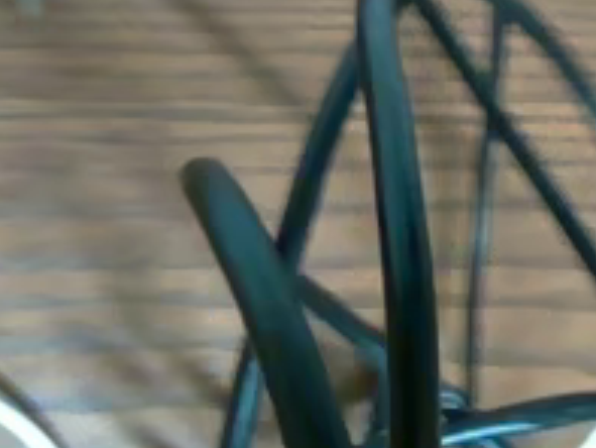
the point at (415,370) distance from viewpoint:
3.9in
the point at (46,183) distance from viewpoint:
10.0in
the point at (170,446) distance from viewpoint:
10.2in
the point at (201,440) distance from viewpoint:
10.3in
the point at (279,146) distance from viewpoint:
10.8in
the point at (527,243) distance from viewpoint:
11.7in
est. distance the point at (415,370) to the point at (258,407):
6.8in
